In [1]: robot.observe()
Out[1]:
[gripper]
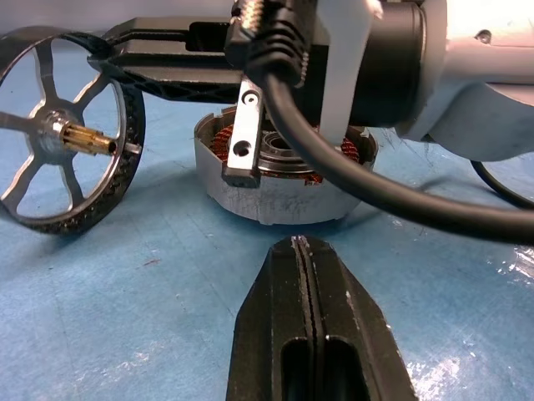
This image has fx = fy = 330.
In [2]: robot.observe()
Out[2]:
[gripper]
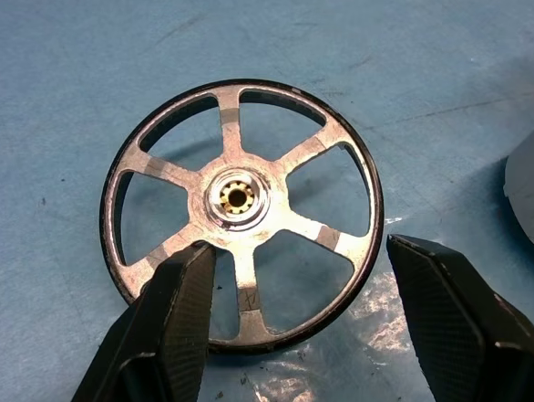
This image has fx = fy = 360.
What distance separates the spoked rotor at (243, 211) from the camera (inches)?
around 4.3 in
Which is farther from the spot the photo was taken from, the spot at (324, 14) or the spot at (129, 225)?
the spot at (324, 14)
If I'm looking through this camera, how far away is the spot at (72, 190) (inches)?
around 5.5 in
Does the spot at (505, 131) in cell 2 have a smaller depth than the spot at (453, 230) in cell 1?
no
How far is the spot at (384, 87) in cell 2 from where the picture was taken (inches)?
around 7.6 in
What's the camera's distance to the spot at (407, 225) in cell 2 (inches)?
around 6.0 in
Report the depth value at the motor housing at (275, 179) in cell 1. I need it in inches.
around 5.3 in
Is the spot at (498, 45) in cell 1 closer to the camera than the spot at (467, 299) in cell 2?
no
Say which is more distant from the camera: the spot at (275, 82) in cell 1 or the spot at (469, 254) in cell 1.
the spot at (469, 254) in cell 1
